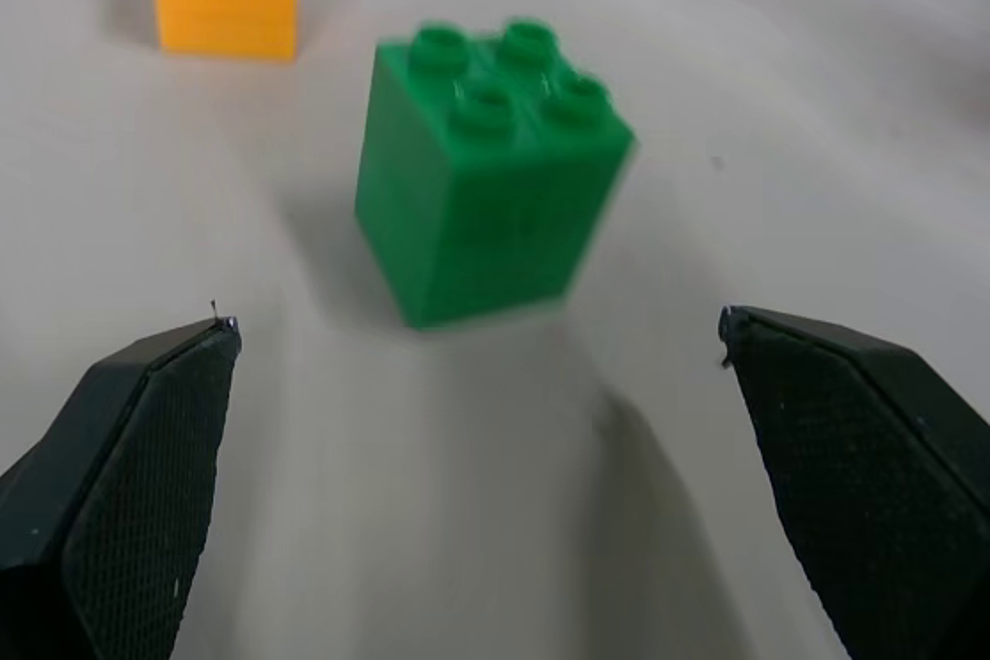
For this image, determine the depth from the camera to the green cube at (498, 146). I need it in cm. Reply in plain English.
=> The green cube at (498, 146) appears at a camera distance of 9.8 centimeters.
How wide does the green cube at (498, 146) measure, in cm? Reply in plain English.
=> Measured across, the green cube at (498, 146) comes to 4.6 centimeters.
